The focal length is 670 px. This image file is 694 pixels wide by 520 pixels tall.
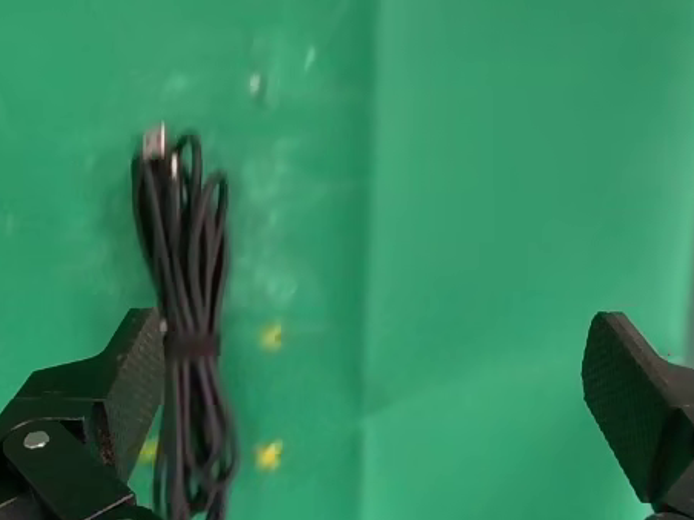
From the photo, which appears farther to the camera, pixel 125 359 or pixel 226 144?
pixel 226 144

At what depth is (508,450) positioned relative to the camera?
31.8 centimetres

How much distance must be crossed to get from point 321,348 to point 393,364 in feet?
0.11

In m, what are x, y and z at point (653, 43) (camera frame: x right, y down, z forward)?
(0.136, -0.096, 0.301)

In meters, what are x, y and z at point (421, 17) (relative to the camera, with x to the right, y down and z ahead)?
(0.033, -0.107, 0.301)

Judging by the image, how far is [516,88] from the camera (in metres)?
0.30

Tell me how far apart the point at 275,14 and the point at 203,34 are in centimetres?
3.3

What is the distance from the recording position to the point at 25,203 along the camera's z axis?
12.12 inches

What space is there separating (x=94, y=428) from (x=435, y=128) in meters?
0.23

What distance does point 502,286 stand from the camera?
1.019ft

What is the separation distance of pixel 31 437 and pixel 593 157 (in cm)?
26.9

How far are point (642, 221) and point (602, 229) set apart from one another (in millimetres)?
18

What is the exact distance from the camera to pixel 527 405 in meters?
0.32

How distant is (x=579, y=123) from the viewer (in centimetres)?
30.4

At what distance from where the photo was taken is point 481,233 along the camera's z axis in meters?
0.31

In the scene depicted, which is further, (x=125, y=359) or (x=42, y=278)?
(x=42, y=278)

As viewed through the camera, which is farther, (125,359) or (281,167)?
(281,167)

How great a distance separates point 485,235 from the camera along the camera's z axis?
30.9 cm

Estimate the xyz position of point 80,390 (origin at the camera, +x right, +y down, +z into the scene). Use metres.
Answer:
(-0.048, 0.024, 0.120)

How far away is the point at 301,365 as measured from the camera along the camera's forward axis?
314 mm

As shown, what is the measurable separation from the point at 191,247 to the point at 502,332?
0.487 feet
